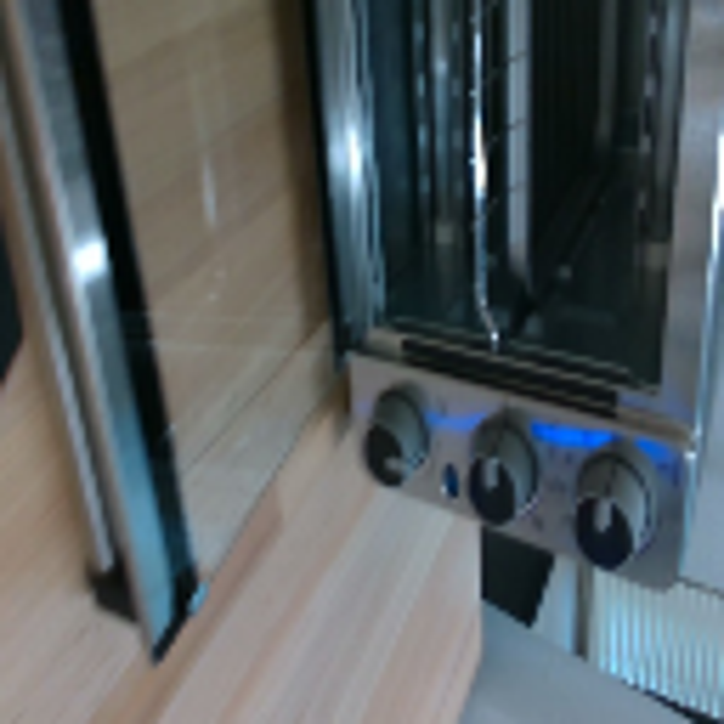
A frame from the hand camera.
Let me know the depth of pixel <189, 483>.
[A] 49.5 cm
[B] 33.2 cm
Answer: B
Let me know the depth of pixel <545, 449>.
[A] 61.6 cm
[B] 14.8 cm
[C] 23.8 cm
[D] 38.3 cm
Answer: D
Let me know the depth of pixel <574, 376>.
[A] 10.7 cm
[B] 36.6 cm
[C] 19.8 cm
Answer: B
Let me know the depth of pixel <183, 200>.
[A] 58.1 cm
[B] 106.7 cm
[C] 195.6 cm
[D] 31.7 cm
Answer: D
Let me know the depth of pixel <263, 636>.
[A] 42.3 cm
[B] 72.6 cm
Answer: A
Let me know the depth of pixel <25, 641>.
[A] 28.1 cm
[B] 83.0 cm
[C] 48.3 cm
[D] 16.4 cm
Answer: A
